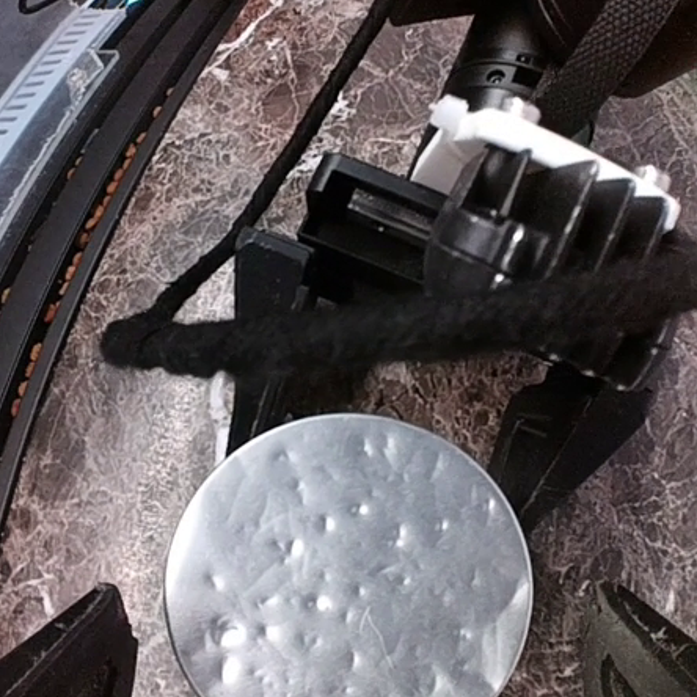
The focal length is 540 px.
Figure out the distance from the fingertips to the round metal lid. Answer in a sentence.
Answer: I estimate 1.4 centimetres.
